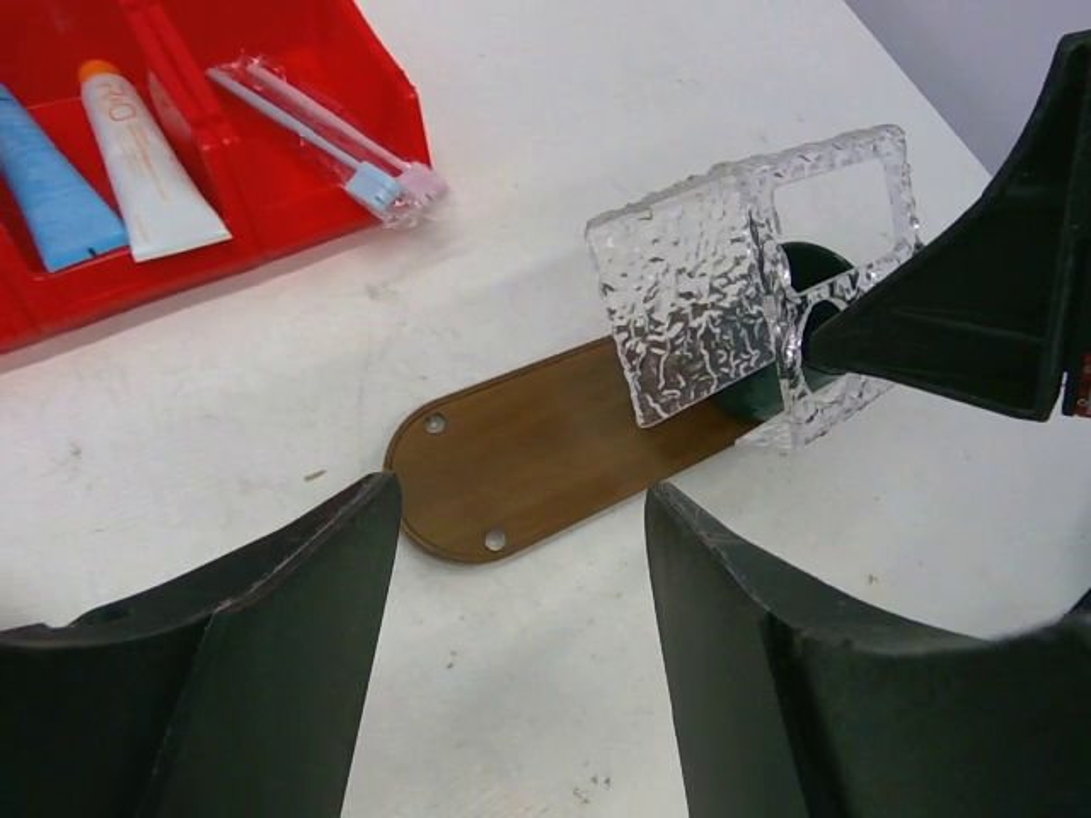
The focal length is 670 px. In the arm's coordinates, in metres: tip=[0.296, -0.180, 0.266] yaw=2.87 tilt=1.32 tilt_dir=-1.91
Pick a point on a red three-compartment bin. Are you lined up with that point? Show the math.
Red three-compartment bin: pixel (278, 203)
Where the gripper would land if lowered straight down: (412, 626)
Offset right in the image: about -0.104 m
Offset up in the image: about 0.227 m
Image right, in the arm's axes = (cos(yaw), sin(yaw)) = (cos(2.87), sin(2.87)) = (-0.963, 0.268)
Image up, in the arm's axes = (-sin(yaw), cos(yaw)) = (-0.268, -0.963)
Move = offset right * image right + offset up * image up = -0.104 * (-0.963, 0.268) + 0.227 * (-0.268, -0.963) = (0.039, -0.246) m
New position = tip + move = (0.296, -0.180) + (0.039, -0.246) = (0.335, -0.426) m
Length of the move = sqrt(0.039^2 + (-0.246)^2) = 0.249 m
Lined up (within 0.02 m)? 0.249 >= 0.02, so no
